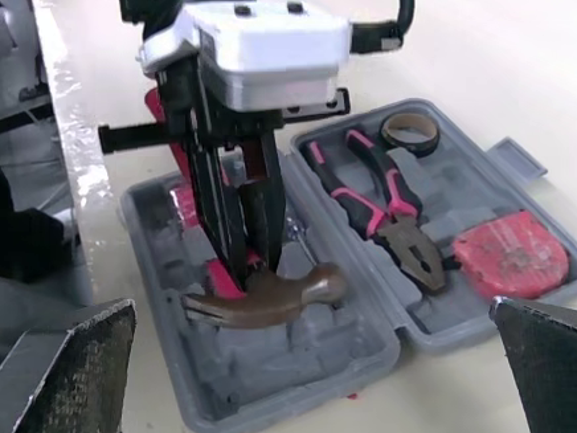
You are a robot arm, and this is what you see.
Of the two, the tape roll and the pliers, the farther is the tape roll.
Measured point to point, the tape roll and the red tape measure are 13.5 centimetres apart.
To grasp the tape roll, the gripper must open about 4.3 centimetres.
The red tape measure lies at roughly 29.0 centimetres from the camera.
